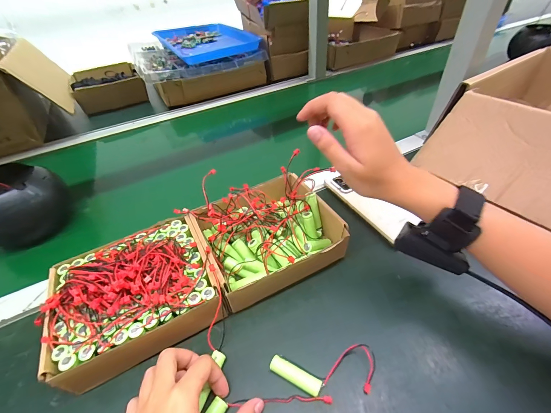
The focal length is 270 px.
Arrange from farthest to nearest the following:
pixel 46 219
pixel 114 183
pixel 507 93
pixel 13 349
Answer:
pixel 114 183, pixel 507 93, pixel 46 219, pixel 13 349

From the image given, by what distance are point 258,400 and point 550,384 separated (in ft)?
0.878

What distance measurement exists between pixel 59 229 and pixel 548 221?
2.281 ft

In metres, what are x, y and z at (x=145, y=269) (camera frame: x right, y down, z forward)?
(-0.140, 0.068, 0.294)

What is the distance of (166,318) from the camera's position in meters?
0.265

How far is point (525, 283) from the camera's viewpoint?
0.243 metres

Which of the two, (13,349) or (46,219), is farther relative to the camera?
(46,219)

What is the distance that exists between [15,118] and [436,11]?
132.4cm

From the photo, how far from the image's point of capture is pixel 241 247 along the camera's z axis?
1.140ft

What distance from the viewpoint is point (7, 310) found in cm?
34.4

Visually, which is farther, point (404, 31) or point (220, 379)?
point (404, 31)

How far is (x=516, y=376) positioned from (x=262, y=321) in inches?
9.80

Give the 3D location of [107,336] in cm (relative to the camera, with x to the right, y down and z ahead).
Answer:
(-15.6, 12.1, 25.5)

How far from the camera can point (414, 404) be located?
0.241 meters

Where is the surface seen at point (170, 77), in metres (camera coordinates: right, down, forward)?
(-0.278, -0.343, 0.724)

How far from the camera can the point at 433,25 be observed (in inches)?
38.28

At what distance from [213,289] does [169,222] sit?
0.125 meters

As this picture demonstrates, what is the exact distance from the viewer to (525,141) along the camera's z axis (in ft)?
1.177

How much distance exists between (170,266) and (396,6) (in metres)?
1.076

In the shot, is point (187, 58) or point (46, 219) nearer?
point (46, 219)

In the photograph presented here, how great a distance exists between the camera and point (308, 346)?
28.2 centimetres

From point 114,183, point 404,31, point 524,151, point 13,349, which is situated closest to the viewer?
point 13,349

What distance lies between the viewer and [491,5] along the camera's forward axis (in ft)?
1.306
